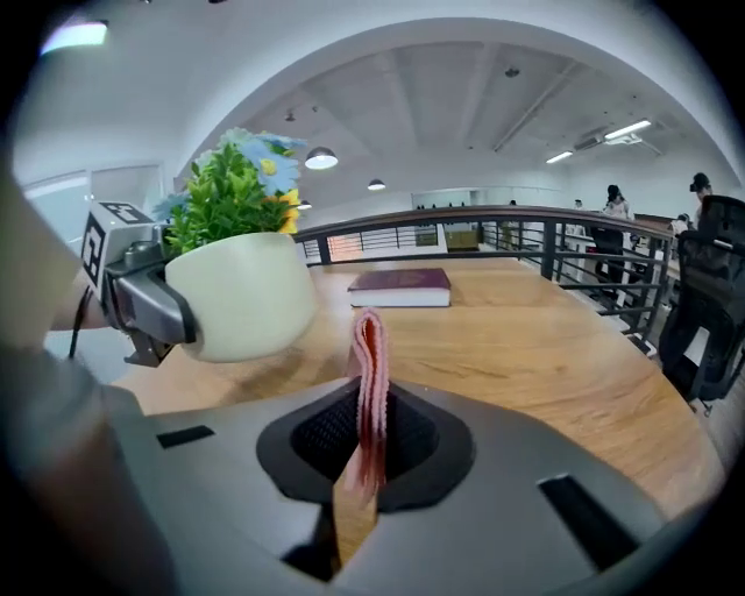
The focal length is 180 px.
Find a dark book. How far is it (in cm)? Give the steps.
Position in the image: (397, 286)
Edge pixels: (348, 288), (449, 288)
Size in the image = 449 − 348 = 101 px
True size ≈ 21.7 cm
Depth = focal length × true size / size in the image = 180 × 21.7 / 101 = 38.7 cm
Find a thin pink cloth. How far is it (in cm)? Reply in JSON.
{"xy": [370, 419], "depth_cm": 8.3}
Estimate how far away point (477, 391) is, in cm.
16.2
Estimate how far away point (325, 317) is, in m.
0.374
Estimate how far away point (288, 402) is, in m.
0.065
